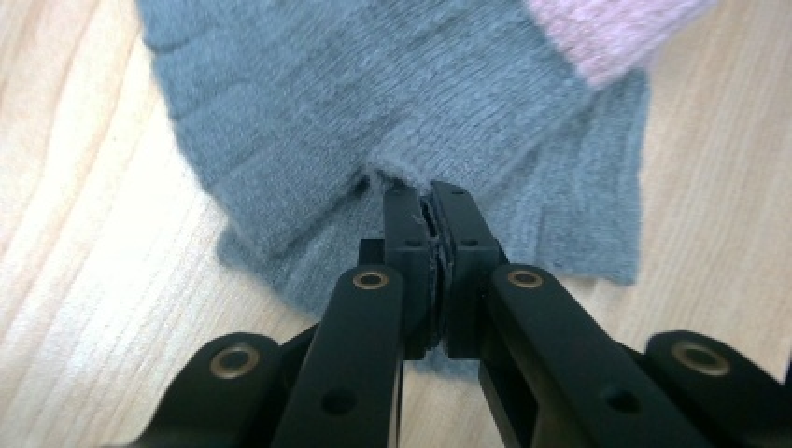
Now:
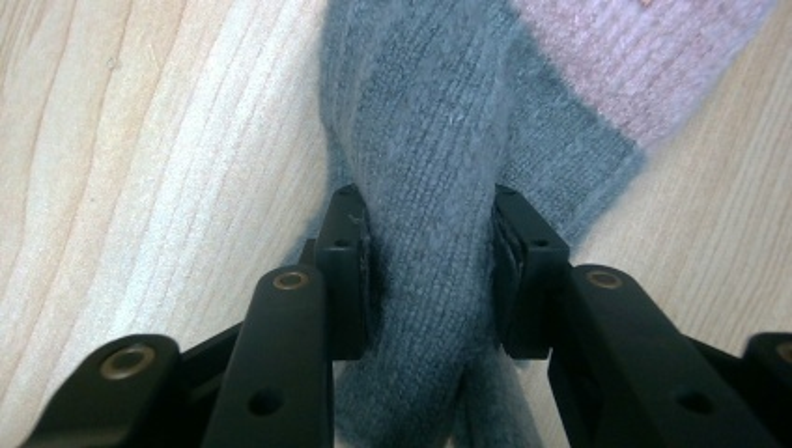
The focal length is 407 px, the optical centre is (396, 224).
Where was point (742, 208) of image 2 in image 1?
[711, 172]
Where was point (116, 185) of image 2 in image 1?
[139, 126]
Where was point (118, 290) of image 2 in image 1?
[134, 224]
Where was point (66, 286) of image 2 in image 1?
[82, 218]
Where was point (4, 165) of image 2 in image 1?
[31, 102]
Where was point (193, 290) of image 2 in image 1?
[207, 226]
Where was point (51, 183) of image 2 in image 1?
[75, 121]
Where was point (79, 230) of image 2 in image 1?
[99, 166]
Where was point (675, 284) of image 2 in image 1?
[655, 237]
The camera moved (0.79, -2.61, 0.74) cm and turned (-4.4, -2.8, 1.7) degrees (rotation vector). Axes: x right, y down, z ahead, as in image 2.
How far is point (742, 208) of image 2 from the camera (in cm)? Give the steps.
In image 1: (711, 172)
Lens distortion: small
With the camera's turn undone = (711, 172) rotated by (4.4, 2.8, -1.7) degrees = (747, 127)
Disparity in y = 127 - 208 = -81 px
Pixels from centre = 127 - 224 = -97 px
Depth = (focal length · move down - pixels from centre · move ahead) / disparity = (407 · (-2.61) - (-97) · 0.74) / (-81) = (-1062.27 - (-71.78)) / (-81) = -990.49 / (-81) = 12.2 cm
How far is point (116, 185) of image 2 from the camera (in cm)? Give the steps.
In image 1: (139, 126)
Lens distortion: small
With the camera's turn undone = (139, 126) rotated by (4.4, 2.8, -1.7) degrees = (158, 103)
Disparity in y = 103 - 185 = -82 px
Pixels from centre = 103 - 224 = -121 px
Depth = (focal length · move down - pixels from centre · move ahead) / disparity = (407 · (-2.61) - (-121) · 0.74) / (-82) = (-1062.27 - (-89.54)) / (-82) = -972.73 / (-82) = 11.9 cm
